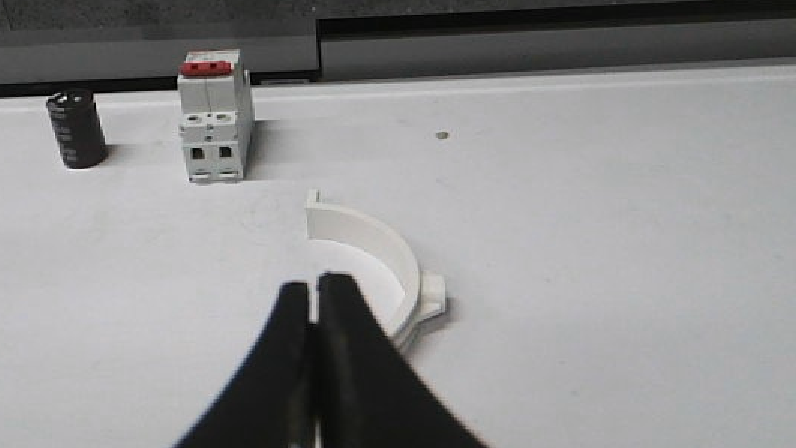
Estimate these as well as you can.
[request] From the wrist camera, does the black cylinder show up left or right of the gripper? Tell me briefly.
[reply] Left, no doubt.
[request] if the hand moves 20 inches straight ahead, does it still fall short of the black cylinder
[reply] No
